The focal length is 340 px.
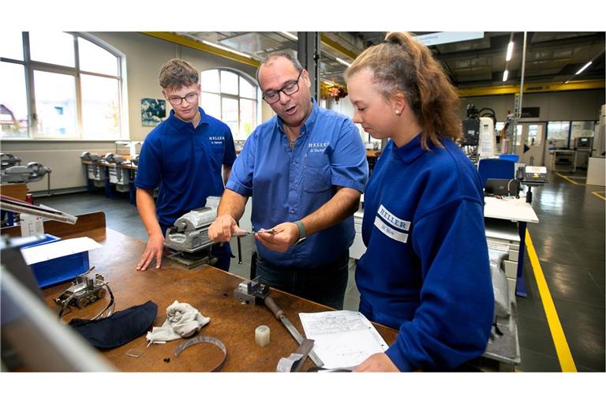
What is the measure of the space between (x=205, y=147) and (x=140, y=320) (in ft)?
3.27

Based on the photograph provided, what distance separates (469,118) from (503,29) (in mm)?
3333

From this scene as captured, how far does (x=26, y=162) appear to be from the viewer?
6016 mm

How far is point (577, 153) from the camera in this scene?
472 inches

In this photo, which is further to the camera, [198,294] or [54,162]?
[54,162]

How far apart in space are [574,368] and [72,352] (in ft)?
8.11

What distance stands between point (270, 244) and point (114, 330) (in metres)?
0.48

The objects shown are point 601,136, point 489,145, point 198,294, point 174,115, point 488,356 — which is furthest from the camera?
point 601,136

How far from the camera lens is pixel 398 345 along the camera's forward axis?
69 centimetres

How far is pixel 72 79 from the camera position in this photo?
668cm

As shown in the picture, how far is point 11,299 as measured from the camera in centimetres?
28

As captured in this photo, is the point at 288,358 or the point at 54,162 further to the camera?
the point at 54,162

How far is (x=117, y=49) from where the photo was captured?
6.98 m

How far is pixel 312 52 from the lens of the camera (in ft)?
7.31

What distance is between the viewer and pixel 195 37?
24.2 feet

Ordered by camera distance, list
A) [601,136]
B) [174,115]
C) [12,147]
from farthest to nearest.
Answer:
[601,136] → [12,147] → [174,115]

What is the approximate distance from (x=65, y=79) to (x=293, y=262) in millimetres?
7475

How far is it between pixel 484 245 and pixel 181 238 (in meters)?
1.08

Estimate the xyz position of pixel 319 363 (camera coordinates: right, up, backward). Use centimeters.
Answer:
(4, -37, -77)

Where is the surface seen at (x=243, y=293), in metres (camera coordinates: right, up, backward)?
(-0.19, -0.29, -1.07)

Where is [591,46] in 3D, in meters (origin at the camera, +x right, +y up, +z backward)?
(7.36, 3.95, -8.59)

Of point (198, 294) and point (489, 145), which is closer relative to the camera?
point (198, 294)

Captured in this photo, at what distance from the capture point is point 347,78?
863 mm
